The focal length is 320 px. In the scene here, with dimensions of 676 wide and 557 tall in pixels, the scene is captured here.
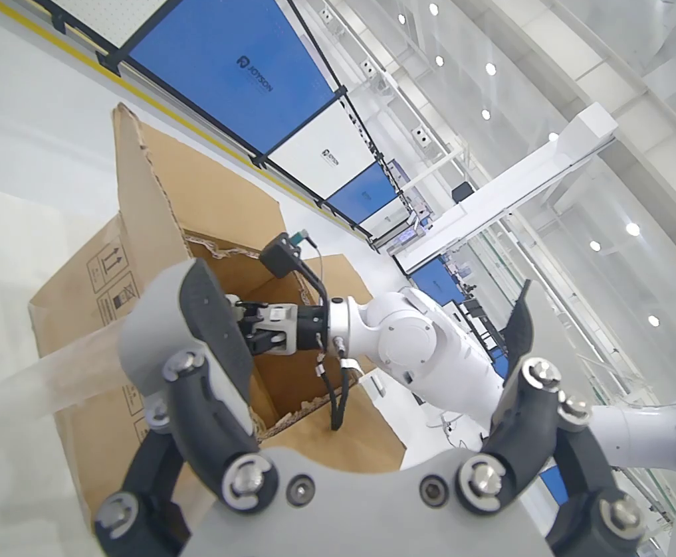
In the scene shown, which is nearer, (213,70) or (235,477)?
(235,477)

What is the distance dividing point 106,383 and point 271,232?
0.36 meters

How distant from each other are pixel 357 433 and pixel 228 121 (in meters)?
2.77

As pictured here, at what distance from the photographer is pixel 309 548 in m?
0.05

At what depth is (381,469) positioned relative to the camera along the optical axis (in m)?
0.38

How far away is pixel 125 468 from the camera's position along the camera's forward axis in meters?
0.26

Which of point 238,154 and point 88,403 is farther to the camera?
point 238,154

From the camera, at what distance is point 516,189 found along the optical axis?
4.79 meters

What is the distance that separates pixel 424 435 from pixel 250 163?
9.688ft

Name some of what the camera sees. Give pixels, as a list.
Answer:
- box (156,230)

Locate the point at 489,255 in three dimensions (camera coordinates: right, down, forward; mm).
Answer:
(3240, -483, 6512)

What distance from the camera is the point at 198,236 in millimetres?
382

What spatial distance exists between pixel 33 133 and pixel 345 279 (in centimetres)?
146.0

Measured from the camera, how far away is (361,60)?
6233 mm

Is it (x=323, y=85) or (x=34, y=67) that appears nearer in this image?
(x=34, y=67)

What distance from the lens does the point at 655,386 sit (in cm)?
526.9

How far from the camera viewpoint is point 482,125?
6060mm

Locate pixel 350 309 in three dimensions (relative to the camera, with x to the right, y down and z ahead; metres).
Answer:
(0.016, 0.037, 0.390)
